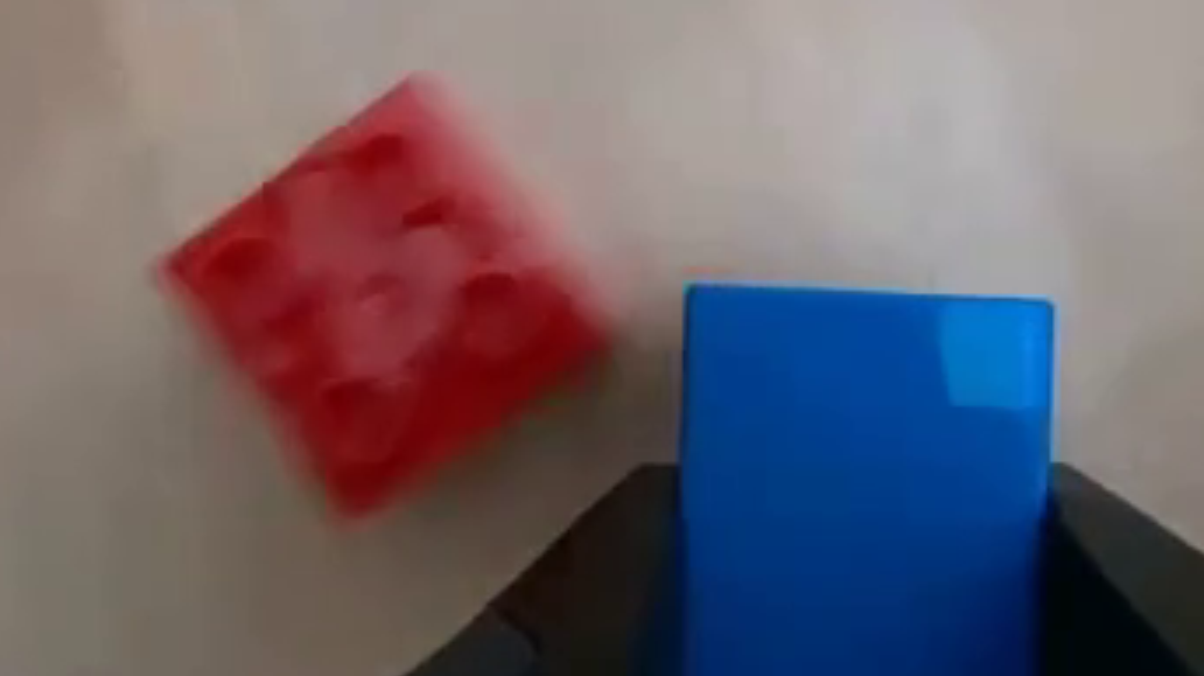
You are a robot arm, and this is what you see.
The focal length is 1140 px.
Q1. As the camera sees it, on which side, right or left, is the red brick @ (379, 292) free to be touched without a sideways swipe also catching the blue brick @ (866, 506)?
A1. left

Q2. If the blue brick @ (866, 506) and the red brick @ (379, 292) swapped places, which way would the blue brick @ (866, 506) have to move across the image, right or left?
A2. left

